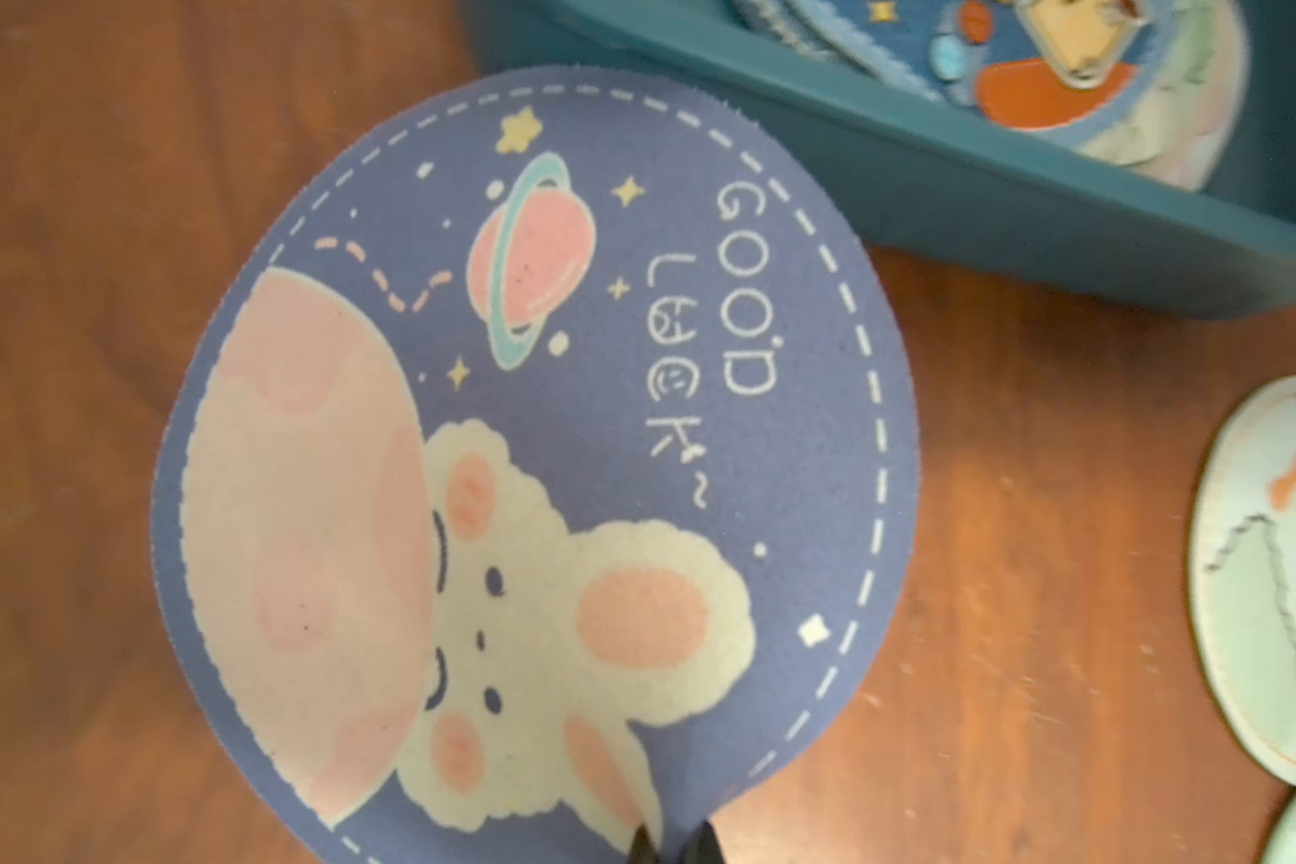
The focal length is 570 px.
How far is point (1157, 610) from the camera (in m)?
0.24
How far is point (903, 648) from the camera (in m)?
0.20
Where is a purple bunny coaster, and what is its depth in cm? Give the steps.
Location: (535, 477)
Endpoints: (277, 221), (796, 755)
Span in the image = √((796 − 277)² + (755 − 221)²) = 745 px
Actual span ≈ 13.3 cm
Distance from the camera = focal length × actual span / span in the image = 570 × 13.3 / 745 = 10.2 cm
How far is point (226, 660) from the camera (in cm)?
10.8
